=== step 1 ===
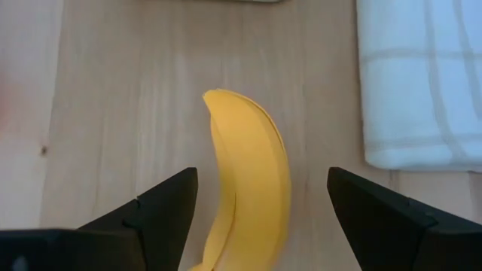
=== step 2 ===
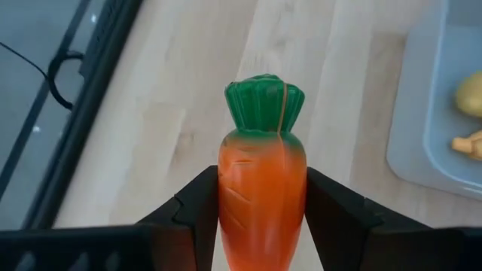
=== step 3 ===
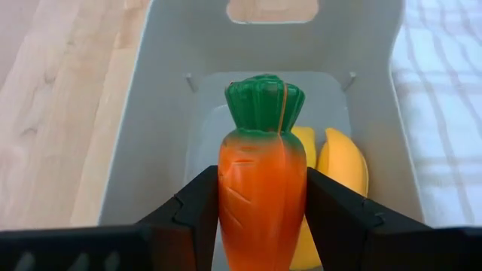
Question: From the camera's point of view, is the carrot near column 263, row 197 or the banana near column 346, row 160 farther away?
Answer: banana

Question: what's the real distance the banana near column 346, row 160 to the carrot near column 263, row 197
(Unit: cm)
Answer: 8.4

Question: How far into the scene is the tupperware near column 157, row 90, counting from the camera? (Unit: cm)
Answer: 15.1

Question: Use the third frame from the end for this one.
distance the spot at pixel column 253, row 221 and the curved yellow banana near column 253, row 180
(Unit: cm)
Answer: 1.8

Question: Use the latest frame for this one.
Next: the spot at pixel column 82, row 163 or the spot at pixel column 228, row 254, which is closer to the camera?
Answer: spot at pixel column 228, row 254

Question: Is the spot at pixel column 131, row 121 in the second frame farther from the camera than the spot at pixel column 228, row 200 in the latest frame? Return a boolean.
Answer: True

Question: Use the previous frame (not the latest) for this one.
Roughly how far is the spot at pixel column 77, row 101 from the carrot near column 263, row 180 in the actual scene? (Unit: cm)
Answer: 29.6

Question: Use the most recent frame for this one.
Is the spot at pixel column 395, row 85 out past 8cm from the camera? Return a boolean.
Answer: True

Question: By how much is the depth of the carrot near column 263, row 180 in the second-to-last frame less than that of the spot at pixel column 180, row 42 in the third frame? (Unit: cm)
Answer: 8.3

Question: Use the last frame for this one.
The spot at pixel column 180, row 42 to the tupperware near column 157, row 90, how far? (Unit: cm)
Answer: 4.0

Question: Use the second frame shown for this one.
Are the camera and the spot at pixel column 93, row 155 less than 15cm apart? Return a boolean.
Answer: False

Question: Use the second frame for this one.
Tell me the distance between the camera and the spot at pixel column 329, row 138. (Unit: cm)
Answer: 25.2

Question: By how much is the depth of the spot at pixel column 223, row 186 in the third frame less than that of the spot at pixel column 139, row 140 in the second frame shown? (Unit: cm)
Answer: 19.4

